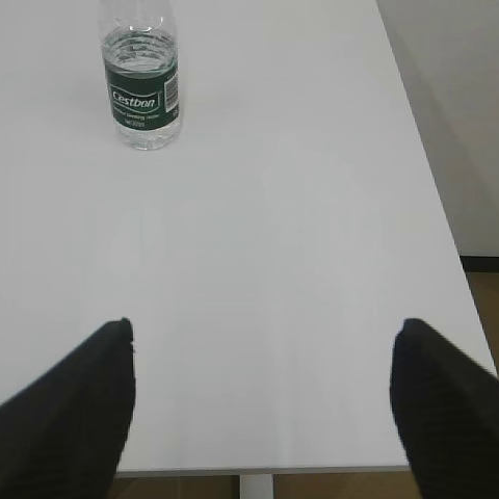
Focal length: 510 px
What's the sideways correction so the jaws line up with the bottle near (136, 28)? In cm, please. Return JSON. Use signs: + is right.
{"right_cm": -8.3}

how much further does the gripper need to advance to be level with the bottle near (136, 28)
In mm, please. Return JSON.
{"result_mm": 296}

